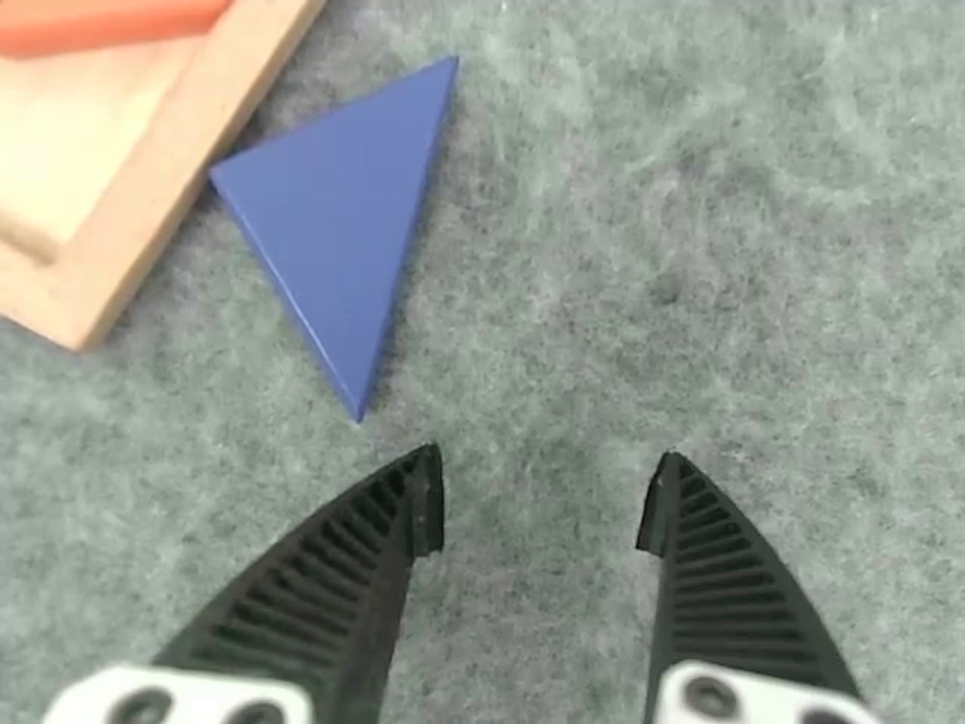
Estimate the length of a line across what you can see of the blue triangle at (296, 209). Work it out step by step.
Real size ≈ 3.2 cm
Edge pixels: (217, 189), (410, 240)
Apparent size = √((410 − 217)² + (240 − 189)²) = 200 px
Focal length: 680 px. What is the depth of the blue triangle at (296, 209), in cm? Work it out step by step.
Depth = focal length × real size ÷ apparent size = 680 × 3.2 ÷ 200 = 10.9 cm
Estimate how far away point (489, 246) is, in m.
0.13
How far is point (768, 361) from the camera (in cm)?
14.4
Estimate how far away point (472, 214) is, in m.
0.13
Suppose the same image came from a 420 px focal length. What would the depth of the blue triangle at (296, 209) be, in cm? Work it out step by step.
Depth = focal length × real size ÷ apparent size = 420 × 3.2 ÷ 200 = 6.7 cm
